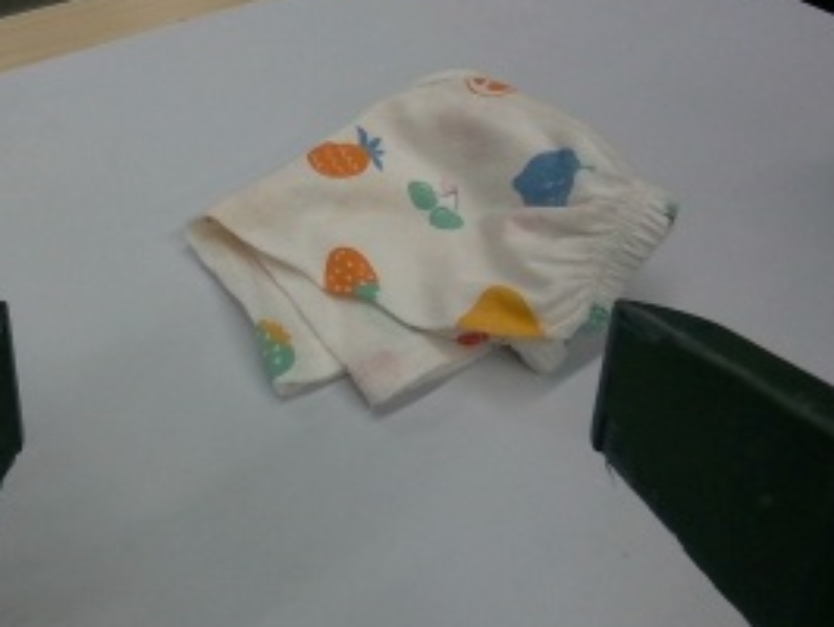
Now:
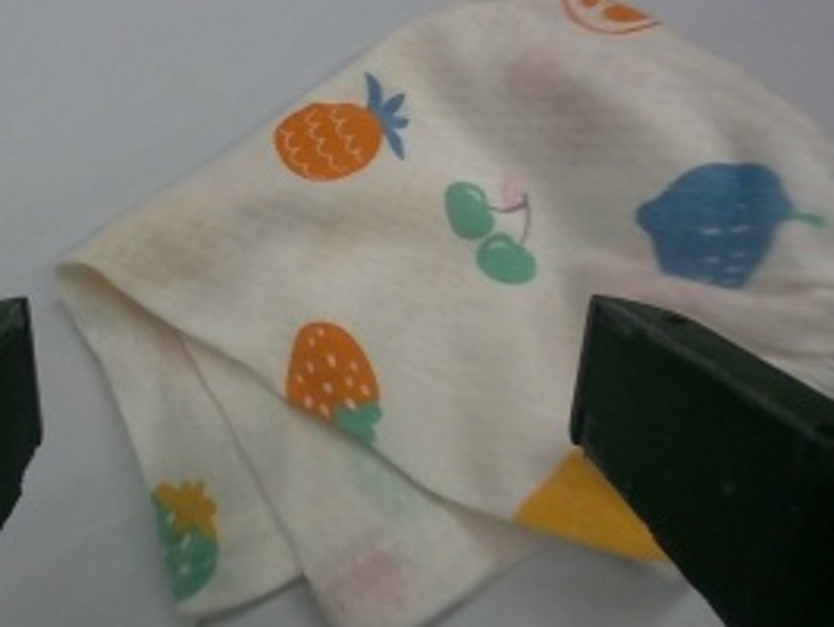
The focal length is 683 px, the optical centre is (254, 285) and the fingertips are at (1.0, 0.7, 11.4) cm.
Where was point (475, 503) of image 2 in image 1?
[433, 325]
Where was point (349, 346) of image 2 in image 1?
[359, 257]
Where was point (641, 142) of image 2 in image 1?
[510, 147]
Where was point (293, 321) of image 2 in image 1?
[325, 248]
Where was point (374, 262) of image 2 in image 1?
[370, 219]
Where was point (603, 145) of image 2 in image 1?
[492, 152]
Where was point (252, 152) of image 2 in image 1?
[298, 165]
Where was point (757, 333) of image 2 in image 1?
[569, 225]
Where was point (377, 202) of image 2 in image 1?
[369, 190]
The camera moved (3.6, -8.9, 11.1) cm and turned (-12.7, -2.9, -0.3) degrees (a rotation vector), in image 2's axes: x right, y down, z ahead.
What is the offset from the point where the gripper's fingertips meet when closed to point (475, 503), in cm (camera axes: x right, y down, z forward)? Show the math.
Match in image 1: (433, 325)
Lens distortion: small
Corrected for the turn = (433, 325) rotated by (12.7, 2.9, 0.3) degrees = (473, 173)
Parallax in y = 173 - 503 = -330 px
Pixels from centre = 173 - 285 = -112 px
Depth = (focal length * move down - pixels from centre * move ahead) / parallax = (683 * (-8.9) - (-112) * 11.1) / (-330) = (-6078.7 - (-1243.2)) / (-330) = -4835.5 / (-330) = 14.7 cm
Right of the camera = (x - centre x) * depth / focal length = (475 - 254) * 14.7 / 683 = 4.8 cm
Down from the camera = (y - centre y) * depth / focal length = (503 - 285) * 14.7 / 683 = 4.7 cm
From the fingertips = (right, down, depth) - fingertips = (4.8, 4.7, 14.7) - (1.0, 0.7, 11.4) = (3.8, 4.0, 3.3) cm
Between the fingers? no
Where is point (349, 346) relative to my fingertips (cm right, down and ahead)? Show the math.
Match in image 1: (359, 257)
Lens distortion: small
Corrected for the turn = (359, 257) rotated by (12.7, 2.9, 0.3) degrees = (400, 101)
Parallax in y = 101 - 346 = -245 px
Pixels from centre = 101 - 285 = -184 px
Depth = (focal length * move down - pixels from centre * move ahead) / parallax = (683 * (-8.9) - (-184) * 11.1) / (-245) = (-6078.7 - (-2042.4)) / (-245) = -4036.3 / (-245) = 16.5 cm
Right of the camera = (x - centre x) * depth / focal length = (349 - 254) * 16.5 / 683 = 2.3 cm
Down from the camera = (y - centre y) * depth / focal length = (346 - 285) * 16.5 / 683 = 1.5 cm
From the fingertips = (right, down, depth) - fingertips = (2.3, 1.5, 16.5) - (1.0, 0.7, 11.4) = (1.3, 0.8, 5.1) cm
Between the fingers? no
